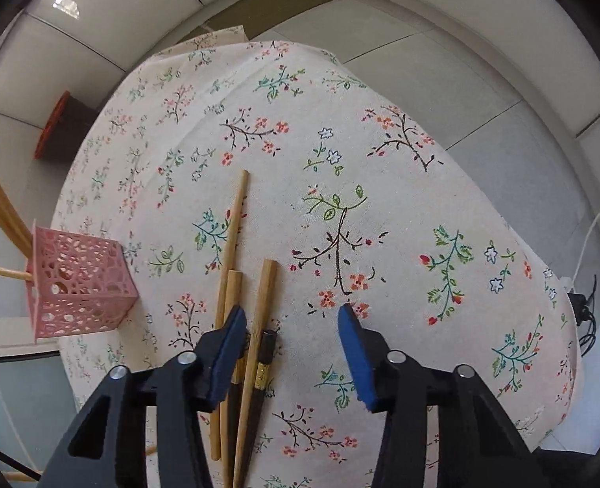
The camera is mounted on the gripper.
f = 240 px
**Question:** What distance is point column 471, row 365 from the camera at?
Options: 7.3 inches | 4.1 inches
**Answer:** 4.1 inches

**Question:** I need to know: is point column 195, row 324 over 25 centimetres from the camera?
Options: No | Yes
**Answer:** No

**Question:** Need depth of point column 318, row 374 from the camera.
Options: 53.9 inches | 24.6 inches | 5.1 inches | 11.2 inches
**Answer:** 5.1 inches

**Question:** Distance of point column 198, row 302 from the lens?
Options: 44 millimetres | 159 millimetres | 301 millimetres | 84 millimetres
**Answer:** 159 millimetres

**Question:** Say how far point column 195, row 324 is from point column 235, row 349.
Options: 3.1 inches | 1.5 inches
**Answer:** 3.1 inches

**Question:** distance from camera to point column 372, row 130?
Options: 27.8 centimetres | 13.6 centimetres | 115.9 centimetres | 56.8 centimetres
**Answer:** 13.6 centimetres

